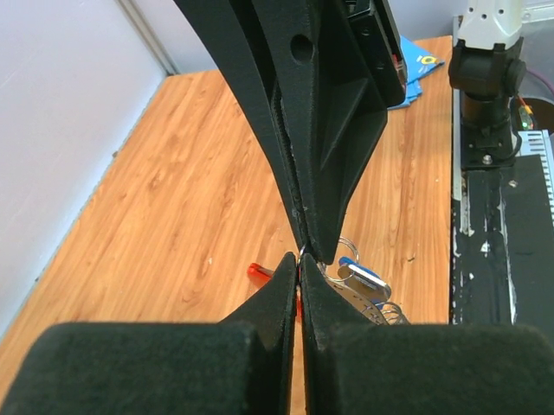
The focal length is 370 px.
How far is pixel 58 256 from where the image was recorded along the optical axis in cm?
73.6

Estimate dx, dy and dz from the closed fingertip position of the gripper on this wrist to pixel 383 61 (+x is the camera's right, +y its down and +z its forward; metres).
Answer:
(0.036, -0.082, 0.007)

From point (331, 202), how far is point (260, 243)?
0.439 metres

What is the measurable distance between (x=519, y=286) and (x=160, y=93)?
888mm

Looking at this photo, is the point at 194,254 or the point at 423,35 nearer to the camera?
the point at 194,254

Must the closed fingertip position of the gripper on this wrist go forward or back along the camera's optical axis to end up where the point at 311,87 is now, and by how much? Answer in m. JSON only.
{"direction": "back", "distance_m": 0.019}

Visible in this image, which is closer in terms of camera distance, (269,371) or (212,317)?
(269,371)

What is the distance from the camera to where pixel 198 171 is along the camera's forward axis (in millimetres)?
739

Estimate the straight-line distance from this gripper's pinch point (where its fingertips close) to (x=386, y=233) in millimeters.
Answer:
395

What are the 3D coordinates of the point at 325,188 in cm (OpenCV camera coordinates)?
(1.9, -0.7, 14.7)

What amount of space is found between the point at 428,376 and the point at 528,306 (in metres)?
0.464

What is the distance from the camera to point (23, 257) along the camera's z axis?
0.716 m

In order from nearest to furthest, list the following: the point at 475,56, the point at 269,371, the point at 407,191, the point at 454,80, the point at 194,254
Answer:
1. the point at 269,371
2. the point at 475,56
3. the point at 454,80
4. the point at 407,191
5. the point at 194,254

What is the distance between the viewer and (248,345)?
0.124ft

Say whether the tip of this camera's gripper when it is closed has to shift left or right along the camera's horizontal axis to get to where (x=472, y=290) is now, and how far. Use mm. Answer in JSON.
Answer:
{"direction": "right", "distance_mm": 225}

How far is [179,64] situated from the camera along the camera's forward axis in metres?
1.031

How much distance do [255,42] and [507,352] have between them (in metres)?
0.130

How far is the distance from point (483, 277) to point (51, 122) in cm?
80.9

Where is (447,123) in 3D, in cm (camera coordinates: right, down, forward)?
(27.8, -13.7, 59.1)

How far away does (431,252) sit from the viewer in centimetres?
47.7

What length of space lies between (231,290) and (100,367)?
533 mm

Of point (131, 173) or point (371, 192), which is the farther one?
point (131, 173)

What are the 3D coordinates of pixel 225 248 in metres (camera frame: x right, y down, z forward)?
(-0.081, 0.066, 0.603)

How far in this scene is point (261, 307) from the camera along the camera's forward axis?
0.090 meters

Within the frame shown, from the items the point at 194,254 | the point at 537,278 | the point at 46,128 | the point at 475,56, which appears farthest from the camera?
the point at 46,128

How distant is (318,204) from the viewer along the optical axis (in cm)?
14.2

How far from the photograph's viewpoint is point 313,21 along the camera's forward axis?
0.123 metres
